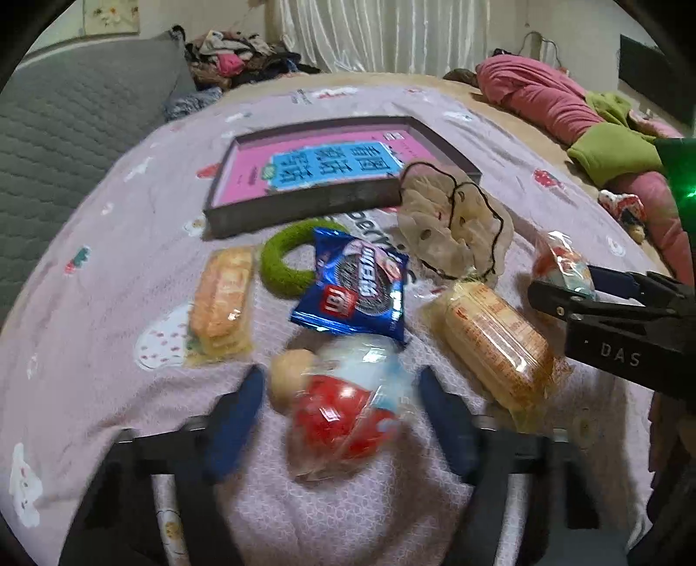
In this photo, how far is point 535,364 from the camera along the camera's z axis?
0.111 meters

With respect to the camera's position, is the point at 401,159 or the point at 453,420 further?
the point at 401,159

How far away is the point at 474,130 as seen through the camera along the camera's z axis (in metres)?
0.400

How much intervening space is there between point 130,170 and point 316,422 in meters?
0.643

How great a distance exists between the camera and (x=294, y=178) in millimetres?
302

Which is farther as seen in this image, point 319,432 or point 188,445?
point 319,432

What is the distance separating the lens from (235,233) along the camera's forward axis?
25.2 cm

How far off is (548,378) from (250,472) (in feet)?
0.535

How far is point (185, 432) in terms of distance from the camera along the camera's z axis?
0.216ft

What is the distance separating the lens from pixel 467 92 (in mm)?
812

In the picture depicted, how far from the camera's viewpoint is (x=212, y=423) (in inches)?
2.78

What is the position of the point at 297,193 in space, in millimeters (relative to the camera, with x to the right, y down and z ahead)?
(-44, -98, 237)

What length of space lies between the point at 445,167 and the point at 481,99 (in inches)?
37.32

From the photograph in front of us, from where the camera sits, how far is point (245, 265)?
0.589ft

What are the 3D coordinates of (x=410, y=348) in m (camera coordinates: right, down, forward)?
(0.040, 0.030, 0.155)

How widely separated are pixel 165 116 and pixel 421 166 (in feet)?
4.077

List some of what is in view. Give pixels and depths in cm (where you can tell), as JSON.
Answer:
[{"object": "small tan ball", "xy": [292, 377], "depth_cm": 13.6}, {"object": "Oreo packet", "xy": [355, 292], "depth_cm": 15.6}, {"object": "beige scrunchie", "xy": [453, 227], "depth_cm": 19.3}, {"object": "grey quilted headboard", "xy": [65, 144]}, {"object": "green ring", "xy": [279, 263]}, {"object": "red-and-white egg", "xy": [348, 418], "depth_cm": 9.2}]

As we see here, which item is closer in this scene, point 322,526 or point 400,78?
point 322,526
